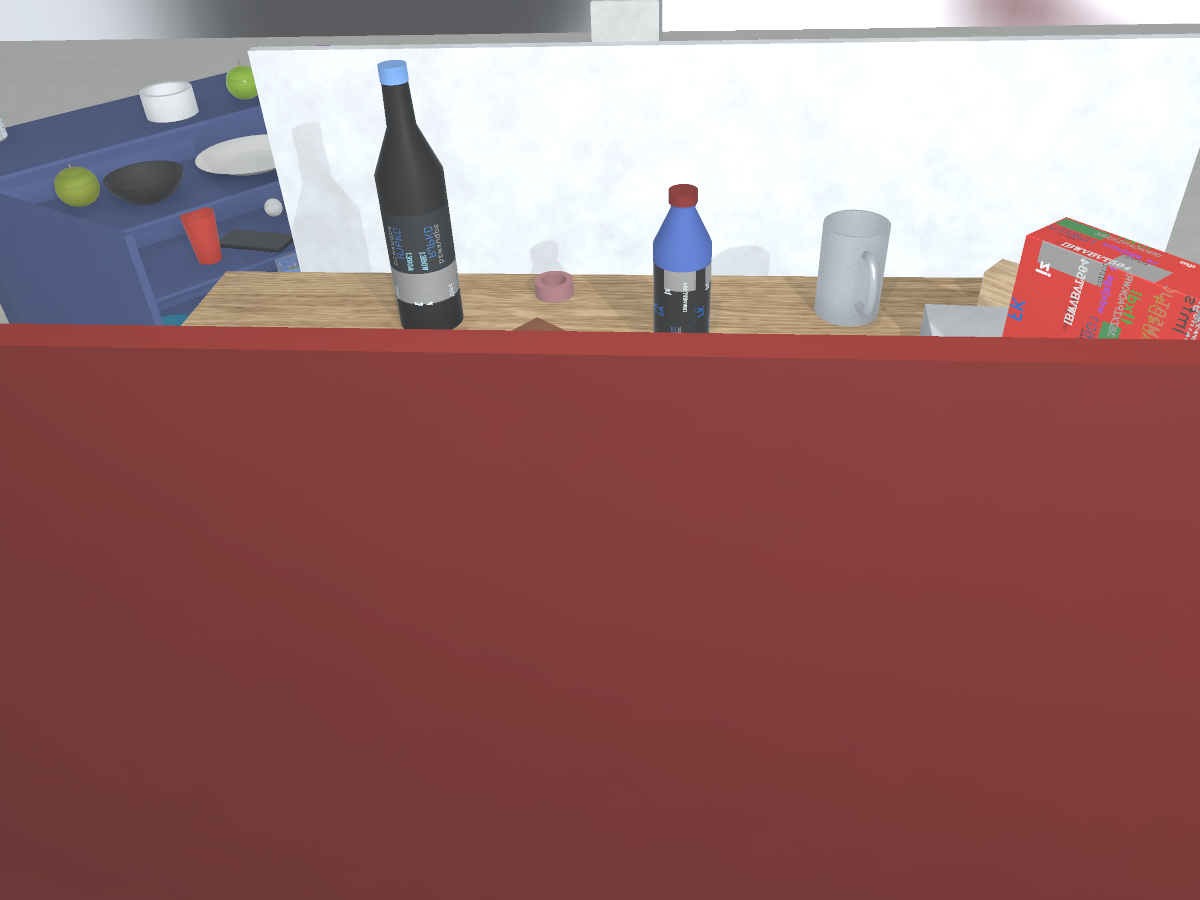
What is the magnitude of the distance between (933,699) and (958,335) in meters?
0.600

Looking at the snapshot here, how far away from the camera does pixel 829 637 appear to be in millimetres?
526

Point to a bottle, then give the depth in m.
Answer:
(682, 267), 1.032 m

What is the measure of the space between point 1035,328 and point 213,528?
73.4 centimetres

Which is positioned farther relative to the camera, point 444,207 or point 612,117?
point 612,117

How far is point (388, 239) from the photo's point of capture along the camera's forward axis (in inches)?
44.14

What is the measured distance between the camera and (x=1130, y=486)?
0.450 meters

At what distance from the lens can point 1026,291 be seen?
90.5 centimetres

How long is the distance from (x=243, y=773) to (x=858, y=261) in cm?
81.1

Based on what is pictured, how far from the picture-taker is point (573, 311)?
3.974 feet

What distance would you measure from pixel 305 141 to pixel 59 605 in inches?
42.15

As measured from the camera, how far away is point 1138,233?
1.448 m

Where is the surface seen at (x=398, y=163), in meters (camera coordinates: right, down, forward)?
(-0.215, -0.306, 1.062)

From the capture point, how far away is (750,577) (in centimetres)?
50.5

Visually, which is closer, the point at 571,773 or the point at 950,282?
the point at 571,773

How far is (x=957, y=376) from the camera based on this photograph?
0.423 m

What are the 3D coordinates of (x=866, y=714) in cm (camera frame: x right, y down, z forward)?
(15.0, 14.9, 56.1)
